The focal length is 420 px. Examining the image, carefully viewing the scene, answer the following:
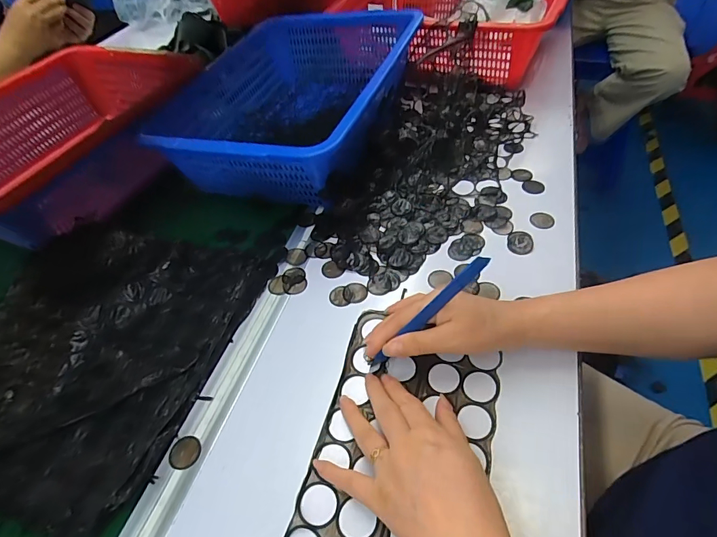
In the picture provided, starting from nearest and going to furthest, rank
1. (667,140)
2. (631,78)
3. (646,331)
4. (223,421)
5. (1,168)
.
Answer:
(646,331)
(223,421)
(1,168)
(631,78)
(667,140)

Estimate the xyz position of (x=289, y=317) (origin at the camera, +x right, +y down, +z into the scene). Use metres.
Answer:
(-0.075, 0.054, 0.452)

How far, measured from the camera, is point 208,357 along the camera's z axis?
43.2 centimetres

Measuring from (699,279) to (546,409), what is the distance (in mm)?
160

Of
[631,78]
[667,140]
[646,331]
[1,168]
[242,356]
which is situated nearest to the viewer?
[646,331]

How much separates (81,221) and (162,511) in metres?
0.391

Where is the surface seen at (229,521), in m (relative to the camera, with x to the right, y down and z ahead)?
(-0.101, 0.198, 0.325)

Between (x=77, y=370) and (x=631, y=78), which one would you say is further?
(x=631, y=78)

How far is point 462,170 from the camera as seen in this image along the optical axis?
581mm

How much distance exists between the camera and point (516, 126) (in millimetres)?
632

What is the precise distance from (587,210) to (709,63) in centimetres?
76.8

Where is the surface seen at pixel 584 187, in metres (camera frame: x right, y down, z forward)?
(0.844, -0.302, 1.551)

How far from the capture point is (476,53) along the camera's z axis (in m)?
0.664

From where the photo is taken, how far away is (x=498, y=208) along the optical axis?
52.6cm

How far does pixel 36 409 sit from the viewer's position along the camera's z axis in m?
0.408

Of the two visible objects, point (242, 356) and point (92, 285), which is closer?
point (242, 356)

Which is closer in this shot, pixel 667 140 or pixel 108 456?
pixel 108 456

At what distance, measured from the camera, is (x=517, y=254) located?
482 mm

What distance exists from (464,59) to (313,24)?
262mm

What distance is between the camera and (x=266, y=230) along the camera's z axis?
55.7 cm

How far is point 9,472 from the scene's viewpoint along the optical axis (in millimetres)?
371

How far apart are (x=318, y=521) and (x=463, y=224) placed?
0.353 meters

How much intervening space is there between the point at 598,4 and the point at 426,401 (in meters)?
1.500
